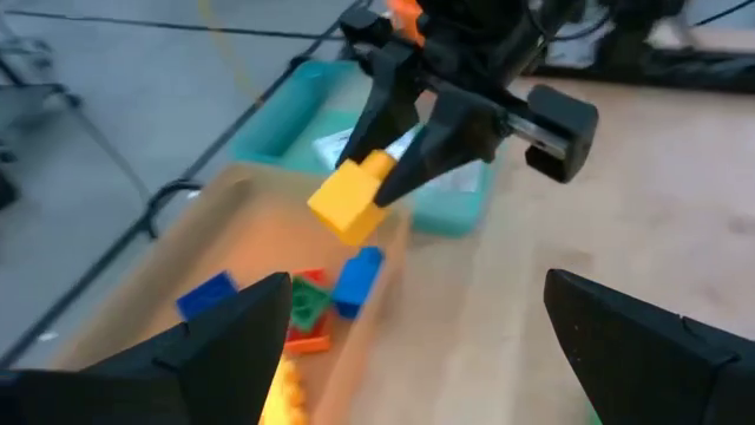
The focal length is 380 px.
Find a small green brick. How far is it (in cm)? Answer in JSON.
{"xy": [310, 296], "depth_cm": 28.6}
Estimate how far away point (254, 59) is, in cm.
248.7
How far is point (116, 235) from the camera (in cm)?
156.9
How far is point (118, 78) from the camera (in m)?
2.509
